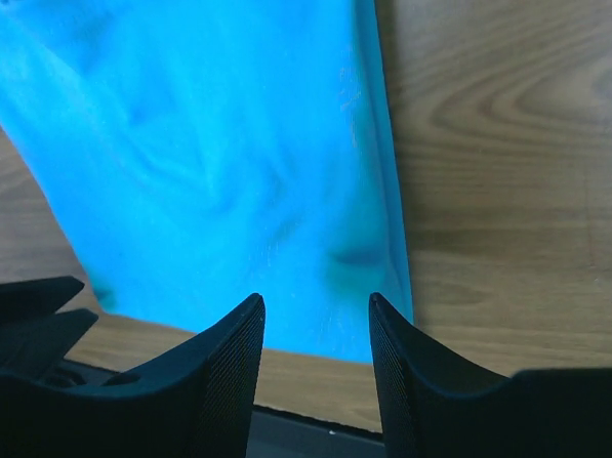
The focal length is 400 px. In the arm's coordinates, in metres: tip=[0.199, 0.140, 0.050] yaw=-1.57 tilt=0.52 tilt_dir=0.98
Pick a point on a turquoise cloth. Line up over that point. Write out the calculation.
Turquoise cloth: at (203, 140)
Where the gripper would land: (344, 260)
Gap right in the picture ≈ -0.066 m
Gap up in the picture ≈ 0.043 m
Picture right, in the arm's axes = (cos(yaw), sin(yaw)) = (cos(-1.57), sin(-1.57)) = (0.001, -1.000)
Picture up, in the arm's axes = (-sin(yaw), cos(yaw)) = (1.000, 0.001)
Move = gap right · picture right + gap up · picture up = -0.066 · (0.001, -1.000) + 0.043 · (1.000, 0.001) = (0.043, 0.066) m
Goal = tip + move = (0.199, 0.140) + (0.043, 0.066) = (0.242, 0.206) m
Distance to move = √(0.043² + 0.066²) = 0.079 m
Lined up already (within 0.02 m)? 0.079 ≥ 0.02, so no
